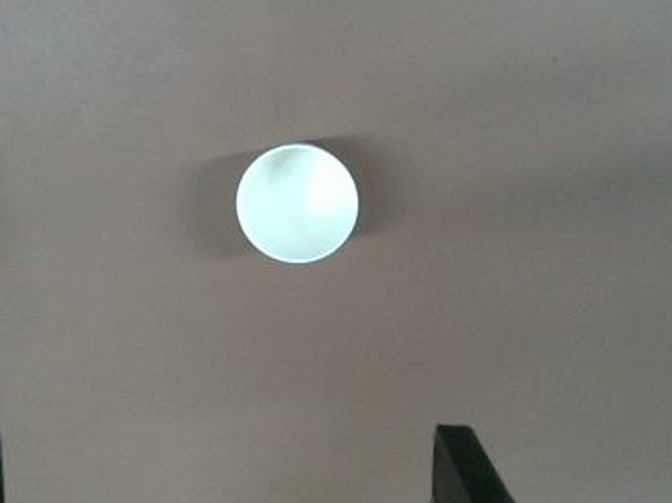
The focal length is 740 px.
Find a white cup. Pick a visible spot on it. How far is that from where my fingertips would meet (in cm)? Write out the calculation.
Where the fingertips would meet: pixel (217, 465), depth ≈ 16.4 cm
White cup: pixel (298, 193), depth ≈ 50.2 cm
Ahead = object depth − fingertip depth = 50.2 − 16.4 = 33.8 cm
Right of the fingertips ≈ 3.4 cm
Down from the fingertips ≈ -5.8 cm
Distance = √(ahead² + right² + down²) = √(33.8² + 3.4² + (-5.8)²) = 34.5 cm
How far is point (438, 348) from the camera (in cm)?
56.8
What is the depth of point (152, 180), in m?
0.552
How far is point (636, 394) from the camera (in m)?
0.568
